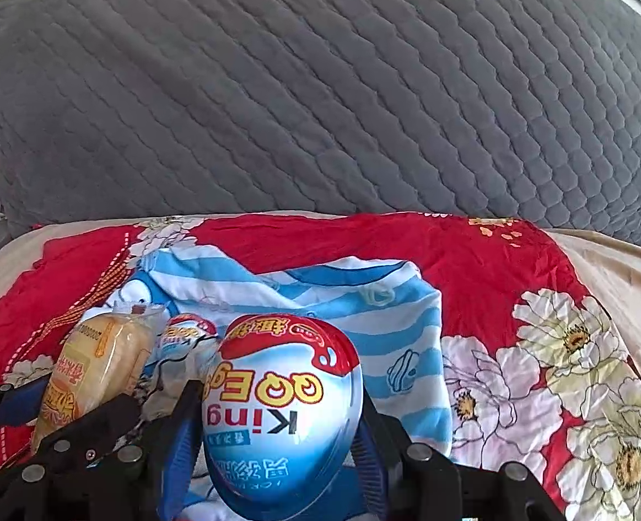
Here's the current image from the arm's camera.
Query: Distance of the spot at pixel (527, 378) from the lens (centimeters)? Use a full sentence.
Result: The spot at pixel (527, 378) appears at a camera distance of 24.8 cm.
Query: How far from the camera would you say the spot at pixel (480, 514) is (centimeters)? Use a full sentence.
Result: From the lens, the spot at pixel (480, 514) is about 6.1 cm away.
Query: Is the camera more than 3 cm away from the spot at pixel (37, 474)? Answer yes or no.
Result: yes
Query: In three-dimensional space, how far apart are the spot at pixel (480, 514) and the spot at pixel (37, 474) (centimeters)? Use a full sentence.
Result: The estimated distance from the spot at pixel (37, 474) to the spot at pixel (480, 514) is 11.2 cm.
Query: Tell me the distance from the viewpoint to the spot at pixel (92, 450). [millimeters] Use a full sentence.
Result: The spot at pixel (92, 450) sits 92 mm from the camera.
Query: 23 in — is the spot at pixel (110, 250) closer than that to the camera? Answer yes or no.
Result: yes
